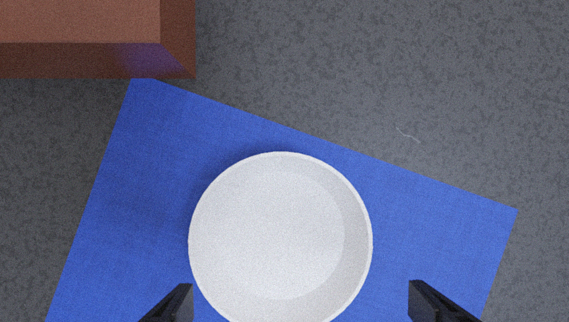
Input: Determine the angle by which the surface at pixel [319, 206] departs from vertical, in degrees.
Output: 90
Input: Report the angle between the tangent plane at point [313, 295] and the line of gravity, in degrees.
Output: 32
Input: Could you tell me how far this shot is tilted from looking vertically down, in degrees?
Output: 2
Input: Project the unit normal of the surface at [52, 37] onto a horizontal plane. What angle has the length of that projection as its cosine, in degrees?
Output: 88
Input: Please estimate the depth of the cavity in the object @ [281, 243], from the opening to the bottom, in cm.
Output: 2
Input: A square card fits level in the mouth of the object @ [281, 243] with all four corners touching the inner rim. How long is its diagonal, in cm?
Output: 10
